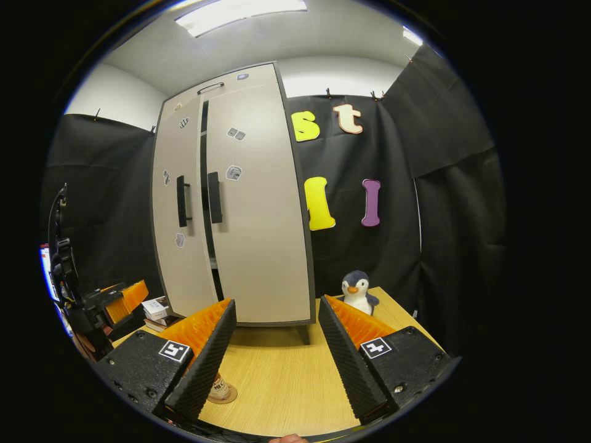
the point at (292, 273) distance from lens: 40.8 centimetres.
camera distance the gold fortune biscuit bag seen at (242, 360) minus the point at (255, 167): Can't see any gold fortune biscuit bag.
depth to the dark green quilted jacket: No dark green quilted jacket in view.
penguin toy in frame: Yes.
